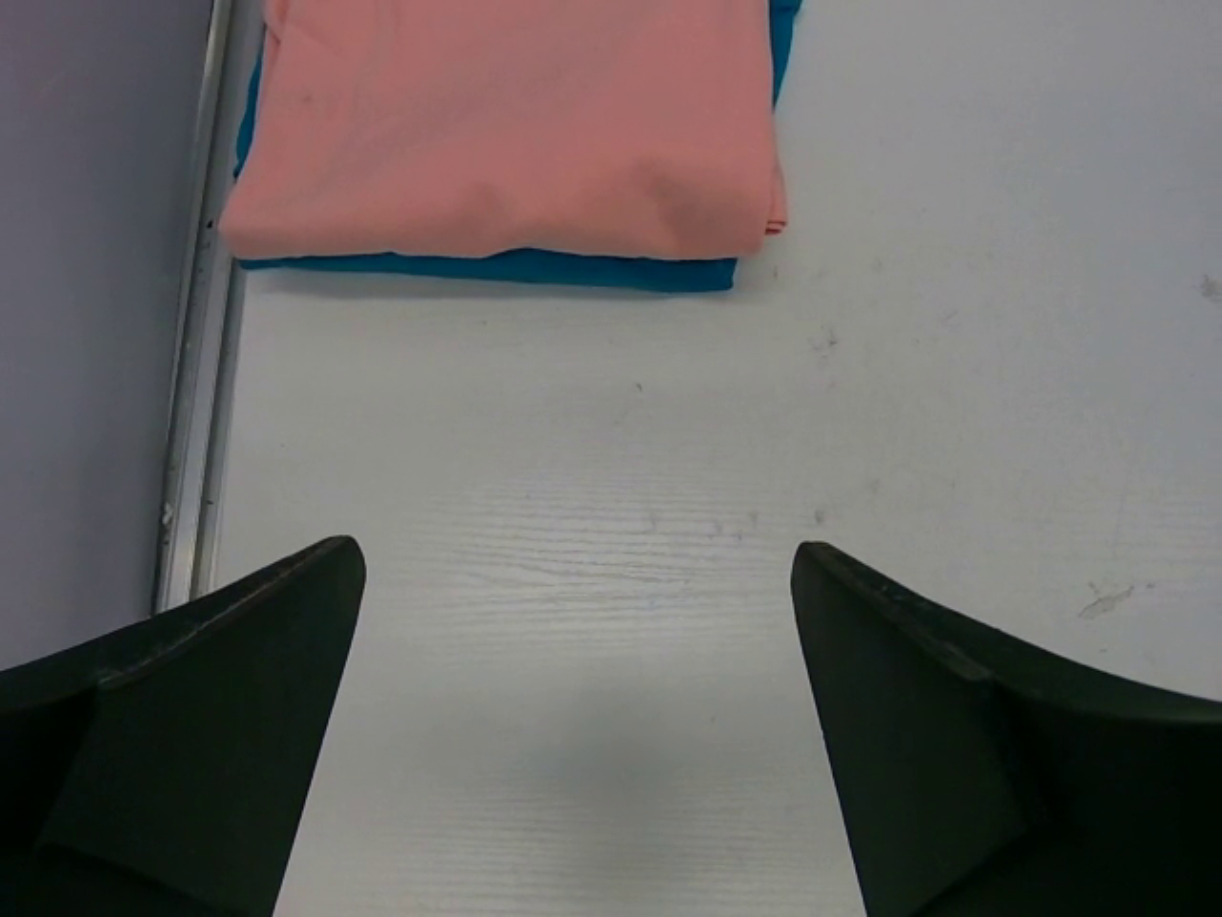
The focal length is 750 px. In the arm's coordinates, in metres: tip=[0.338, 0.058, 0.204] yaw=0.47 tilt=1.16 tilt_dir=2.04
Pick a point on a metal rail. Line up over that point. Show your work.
Metal rail: at (203, 342)
Where the gripper would land: (592, 625)
Error right in the image ≈ -0.207 m
Error up in the image ≈ 0.145 m
Image right, in the arm's axes = (cos(yaw), sin(yaw)) = (cos(0.47), sin(0.47)) = (0.892, 0.453)
Image up, in the arm's axes = (-sin(yaw), cos(yaw)) = (-0.453, 0.892)
Move = error right * image right + error up * image up = -0.207 * (0.892, 0.453) + 0.145 * (-0.453, 0.892) = (-0.250, 0.036) m
Target = tip + move = (0.338, 0.058) + (-0.250, 0.036) = (0.088, 0.094) m
Length of the move = sqrt((-0.250)^2 + 0.036^2) = 0.253 m
Lined up already (within 0.02 m)? 0.253 >= 0.02, so no
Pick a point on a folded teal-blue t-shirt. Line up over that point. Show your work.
Folded teal-blue t-shirt: at (573, 272)
Where the gripper would land: (592, 625)
Error right in the image ≈ -0.010 m
Error up in the image ≈ 0.161 m
Image right, in the arm's axes = (cos(yaw), sin(yaw)) = (cos(0.47), sin(0.47)) = (0.892, 0.453)
Image up, in the arm's axes = (-sin(yaw), cos(yaw)) = (-0.453, 0.892)
Move = error right * image right + error up * image up = -0.010 * (0.892, 0.453) + 0.161 * (-0.453, 0.892) = (-0.082, 0.139) m
Target = tip + move = (0.338, 0.058) + (-0.082, 0.139) = (0.256, 0.197) m
Length of the move = sqrt((-0.082)^2 + 0.139^2) = 0.161 m
Lined up already (within 0.02 m)? 0.161 >= 0.02, so no
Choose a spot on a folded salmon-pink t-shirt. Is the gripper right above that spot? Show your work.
Folded salmon-pink t-shirt: at (508, 123)
Where the gripper would land: (592, 625)
Error right in the image ≈ -0.035 m
Error up in the image ≈ 0.197 m
Image right, in the arm's axes = (cos(yaw), sin(yaw)) = (cos(0.47), sin(0.47)) = (0.892, 0.453)
Image up, in the arm's axes = (-sin(yaw), cos(yaw)) = (-0.453, 0.892)
Move = error right * image right + error up * image up = -0.035 * (0.892, 0.453) + 0.197 * (-0.453, 0.892) = (-0.120, 0.160) m
Target = tip + move = (0.338, 0.058) + (-0.120, 0.160) = (0.218, 0.218) m
Length of the move = sqrt((-0.120)^2 + 0.160^2) = 0.200 m
Lined up (within 0.02 m)? 0.200 >= 0.02, so no
